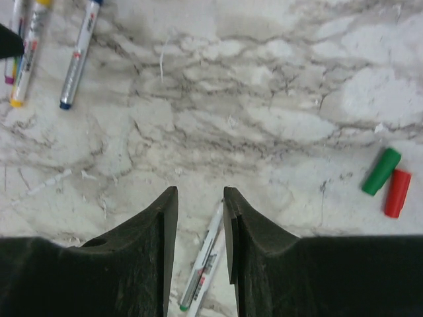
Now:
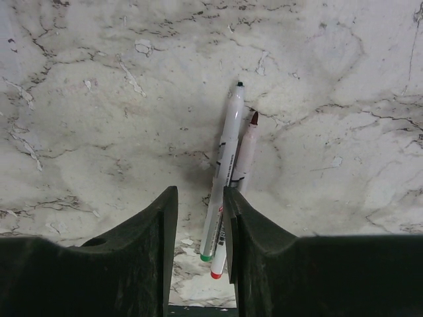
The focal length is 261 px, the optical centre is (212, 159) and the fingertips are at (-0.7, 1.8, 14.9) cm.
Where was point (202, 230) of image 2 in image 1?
[185, 286]
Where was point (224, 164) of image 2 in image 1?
[206, 244]
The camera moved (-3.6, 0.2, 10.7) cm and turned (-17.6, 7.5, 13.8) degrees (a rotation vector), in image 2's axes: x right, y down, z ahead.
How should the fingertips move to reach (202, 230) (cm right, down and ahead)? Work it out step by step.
Same point in image 1: (185, 286)
Lens distortion: small
Without the rotation = (185, 286) rotated by (17.6, -7.5, -13.8) degrees = (174, 205)
Shift in x = 174 - 202 = -28 px
Pixels from centre = 174 - 212 = -38 px
Depth = (focal length × move right - pixels from centre × move ahead) / shift = (261 × (-3.6) - (-38) × 10.7) / (-28) = (-939.6 - (-406.6)) / (-28) = -533 / (-28) = 19.0 cm
Right of the camera = (x - centre x) × depth / focal length = (202 - 212) × 19.0 / 261 = -0.7 cm
Down from the camera = (y - centre y) × depth / focal length = (230 - 159) × 19.0 / 261 = 5.2 cm
From the fingertips = (right, down, depth) - fingertips = (-0.7, 5.2, 19.0) - (-0.7, 1.8, 14.9) = (0.0, 3.4, 4.1) cm
Is that point where the fingertips would close? no
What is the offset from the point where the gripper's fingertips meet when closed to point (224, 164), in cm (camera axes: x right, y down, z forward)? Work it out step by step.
Same point in image 1: (206, 244)
Lens distortion: small
Without the rotation = (206, 244) rotated by (17.6, -7.5, -13.8) degrees = (183, 165)
Shift in x = 183 - 224 = -41 px
Pixels from centre = 183 - 212 = -29 px
Depth = (focal length × move right - pixels from centre × move ahead) / shift = (261 × (-3.6) - (-29) × 10.7) / (-41) = (-939.6 - (-310.3)) / (-41) = -629.3 / (-41) = 15.3 cm
Right of the camera = (x - centre x) × depth / focal length = (224 - 212) × 15.3 / 261 = 0.7 cm
Down from the camera = (y - centre y) × depth / focal length = (164 - 159) × 15.3 / 261 = 0.3 cm
From the fingertips = (right, down, depth) - fingertips = (0.7, 0.3, 15.3) - (-0.7, 1.8, 14.9) = (1.4, -1.5, 0.4) cm
Is that point where the fingertips would close? maybe
